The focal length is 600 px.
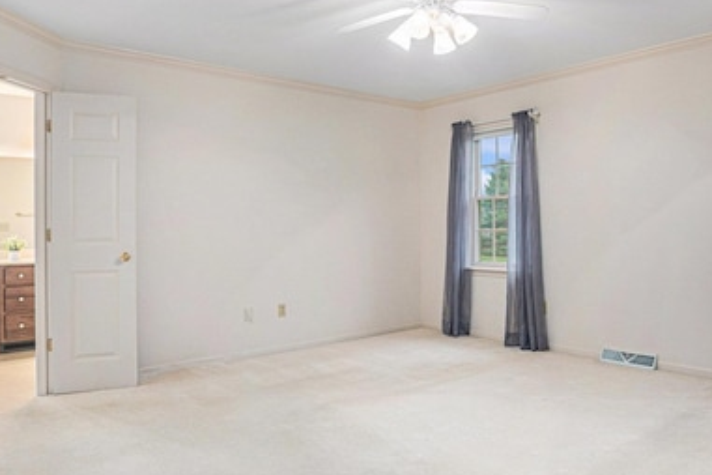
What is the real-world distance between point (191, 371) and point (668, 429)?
11.9 ft

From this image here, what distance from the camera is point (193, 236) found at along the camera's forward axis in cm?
534

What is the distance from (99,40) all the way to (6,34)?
63 cm

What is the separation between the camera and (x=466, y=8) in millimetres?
3228

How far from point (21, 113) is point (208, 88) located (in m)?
2.55

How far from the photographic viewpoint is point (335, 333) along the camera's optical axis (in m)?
6.10

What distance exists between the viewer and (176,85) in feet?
17.2

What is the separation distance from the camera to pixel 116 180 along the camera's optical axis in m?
4.78

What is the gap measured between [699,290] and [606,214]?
995 mm

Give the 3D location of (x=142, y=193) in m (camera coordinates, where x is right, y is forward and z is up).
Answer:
(-1.67, 5.11, 0.36)

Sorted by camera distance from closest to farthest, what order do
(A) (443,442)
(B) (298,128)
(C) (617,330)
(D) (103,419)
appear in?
(A) (443,442) < (D) (103,419) < (C) (617,330) < (B) (298,128)

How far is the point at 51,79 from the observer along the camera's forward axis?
4.69 metres

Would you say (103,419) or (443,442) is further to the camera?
(103,419)

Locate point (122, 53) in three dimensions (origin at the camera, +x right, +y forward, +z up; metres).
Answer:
(-1.78, 4.97, 1.44)

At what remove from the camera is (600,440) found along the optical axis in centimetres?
308

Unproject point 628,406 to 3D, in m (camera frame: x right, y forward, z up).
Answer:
(1.75, 3.61, -1.09)

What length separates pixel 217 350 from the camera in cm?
544

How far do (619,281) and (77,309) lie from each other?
4.19 metres

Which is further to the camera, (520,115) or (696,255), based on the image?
(520,115)

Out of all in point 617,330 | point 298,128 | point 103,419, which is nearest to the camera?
point 103,419

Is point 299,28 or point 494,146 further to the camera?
point 494,146

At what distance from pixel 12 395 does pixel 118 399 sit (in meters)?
0.83

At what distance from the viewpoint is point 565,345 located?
5182 millimetres
